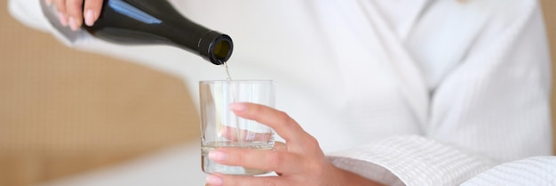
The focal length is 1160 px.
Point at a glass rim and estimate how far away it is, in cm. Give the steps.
Location: (237, 81)
Opposite edges: (199, 82), (274, 81)
Size in the image = sqrt((274 - 199)^2 + (82 - 81)^2) = 75 px
Real size ≈ 7.8 cm
Depth = focal length * real size / size in the image = 1160 * 7.8 / 75 = 120.6 cm
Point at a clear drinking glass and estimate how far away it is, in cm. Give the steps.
Location: (232, 124)
Opposite edges: (225, 173), (239, 80)
Size in the image = sqrt((239 - 225)^2 + (173 - 80)^2) = 94 px
Real size ≈ 9.7 cm
Depth = focal length * real size / size in the image = 1160 * 9.7 / 94 = 119.7 cm
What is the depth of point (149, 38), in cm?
152.4
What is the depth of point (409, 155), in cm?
145.0
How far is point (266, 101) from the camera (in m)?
1.201
